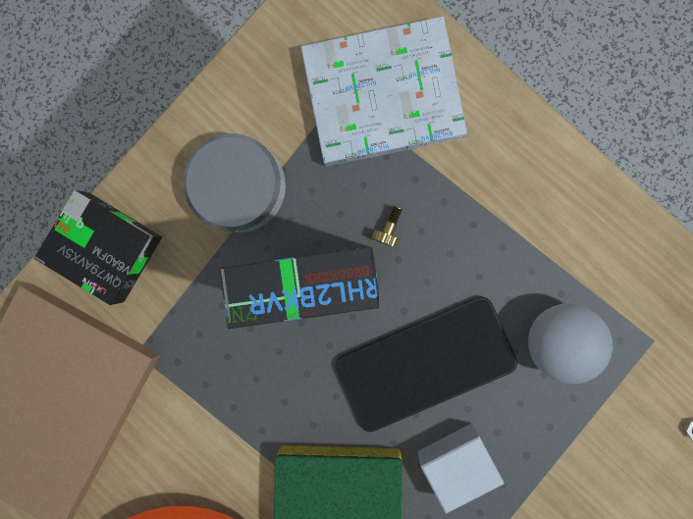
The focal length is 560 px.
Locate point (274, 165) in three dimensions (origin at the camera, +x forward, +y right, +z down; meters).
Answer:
(0.483, -0.062, -0.081)

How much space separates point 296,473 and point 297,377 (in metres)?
0.082

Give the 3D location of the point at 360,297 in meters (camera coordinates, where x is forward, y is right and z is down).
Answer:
(0.346, 0.009, 0.023)

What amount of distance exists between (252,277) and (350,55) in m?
0.243

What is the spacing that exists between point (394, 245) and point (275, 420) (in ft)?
0.638

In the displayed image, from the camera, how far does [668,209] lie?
1185mm

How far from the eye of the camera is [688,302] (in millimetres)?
498

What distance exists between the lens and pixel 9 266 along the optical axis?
4.160 ft

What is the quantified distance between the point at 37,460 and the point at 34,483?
0.067 ft

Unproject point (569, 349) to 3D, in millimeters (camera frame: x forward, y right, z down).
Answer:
(440, 176, 71)

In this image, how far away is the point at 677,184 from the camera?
118.3 centimetres

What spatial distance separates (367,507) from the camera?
19.18 inches

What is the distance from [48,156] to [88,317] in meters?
0.896

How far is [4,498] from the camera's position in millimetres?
513

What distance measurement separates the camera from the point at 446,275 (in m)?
0.509

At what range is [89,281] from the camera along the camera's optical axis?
498 millimetres

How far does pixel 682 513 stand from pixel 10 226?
1.334m

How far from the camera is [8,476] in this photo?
51.2 centimetres
